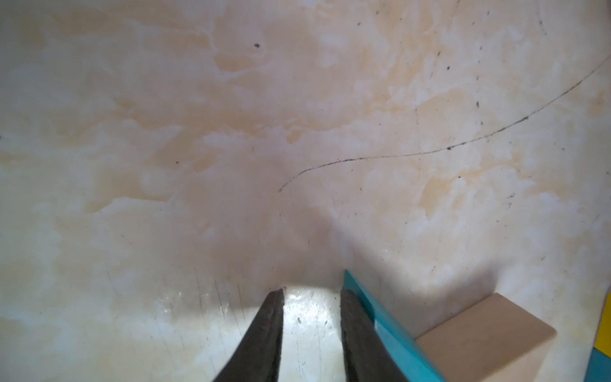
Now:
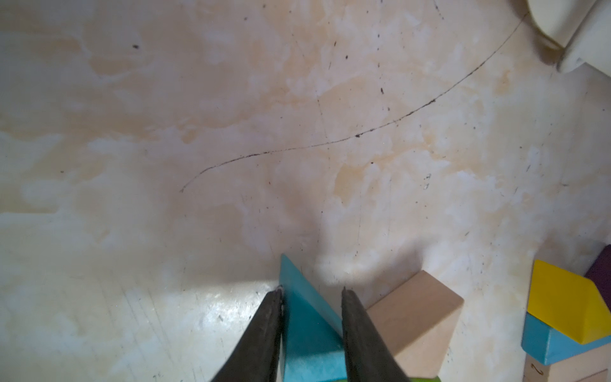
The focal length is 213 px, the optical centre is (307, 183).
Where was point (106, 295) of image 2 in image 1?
[200, 286]
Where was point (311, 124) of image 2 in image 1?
[407, 133]
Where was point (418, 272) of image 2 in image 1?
[492, 294]
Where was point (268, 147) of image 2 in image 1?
[363, 153]
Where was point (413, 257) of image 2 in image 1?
[487, 277]
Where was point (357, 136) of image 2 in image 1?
[448, 148]
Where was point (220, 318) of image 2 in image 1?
[298, 320]
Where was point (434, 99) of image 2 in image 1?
[527, 117]
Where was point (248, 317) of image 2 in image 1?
[324, 322]
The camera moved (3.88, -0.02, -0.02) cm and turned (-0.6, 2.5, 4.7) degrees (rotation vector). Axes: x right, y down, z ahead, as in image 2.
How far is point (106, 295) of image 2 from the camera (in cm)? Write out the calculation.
Match in image 1: (200, 286)
Lens distortion: small, but non-square pixels can throw off triangulation
Estimated depth ~ 9.0 cm
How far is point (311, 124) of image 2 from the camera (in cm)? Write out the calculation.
Match in image 1: (407, 133)
Lens distortion: small
With the camera's turn undone = (407, 133) rotated by (0.6, -2.5, -4.7) degrees = (392, 124)
Parallax in x = 392 - 311 = 81 px
Pixels from centre = 392 - 307 = 85 px
Depth = (focal length * move right - pixels from centre * move ahead) / parallax = (213 * 3.88 - 85 * (-0.02)) / 81 = (826.44 - (-1.7)) / 81 = 828.14 / 81 = 10.2 cm
